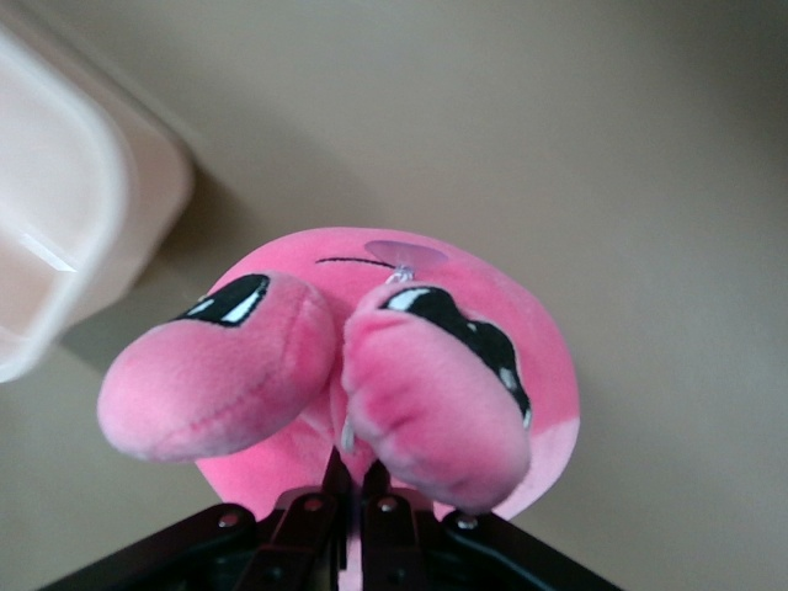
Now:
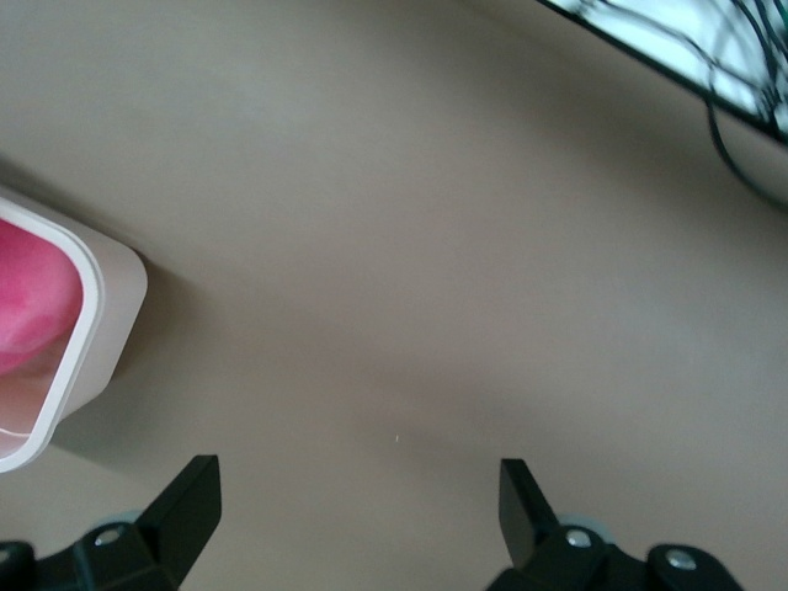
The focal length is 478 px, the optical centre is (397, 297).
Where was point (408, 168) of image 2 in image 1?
[548, 120]
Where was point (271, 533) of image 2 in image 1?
hidden
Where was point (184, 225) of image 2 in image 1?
[243, 124]
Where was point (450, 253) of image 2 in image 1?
[566, 243]
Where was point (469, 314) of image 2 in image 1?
[565, 323]
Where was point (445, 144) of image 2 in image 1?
[606, 100]
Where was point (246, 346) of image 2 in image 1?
hidden
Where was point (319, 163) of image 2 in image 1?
[434, 84]
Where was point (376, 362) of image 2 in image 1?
hidden
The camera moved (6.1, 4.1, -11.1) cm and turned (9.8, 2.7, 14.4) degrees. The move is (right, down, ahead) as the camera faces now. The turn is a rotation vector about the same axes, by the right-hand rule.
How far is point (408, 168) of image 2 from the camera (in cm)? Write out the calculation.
Same point in image 1: (548, 120)
Lens distortion: small
With the camera's turn undone = (548, 120) rotated by (-9.8, -2.7, -14.4) degrees = (481, 182)
Shift in x = 481 - 408 = 73 px
Pixels from centre = 481 - 397 = 84 px
Depth = (focal length * move right - pixels from centre * move ahead) / shift = (478 * 6.1 - 84 * (-11.1)) / 73 = (2915.8 - (-932.4)) / 73 = 3848.2 / 73 = 52.7 cm
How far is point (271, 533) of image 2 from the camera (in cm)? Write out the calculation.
Same point in image 1: hidden, so can't triangulate
Depth ~ 57.8 cm
